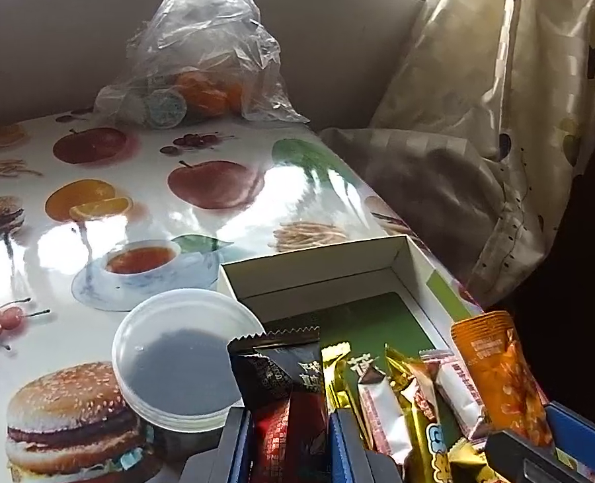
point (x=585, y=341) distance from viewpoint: 29 inches.
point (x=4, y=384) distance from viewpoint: 7 inches.
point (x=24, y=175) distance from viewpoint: 13 inches.
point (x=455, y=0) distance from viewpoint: 23 inches.
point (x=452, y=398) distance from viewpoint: 9 inches.
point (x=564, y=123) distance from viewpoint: 20 inches.
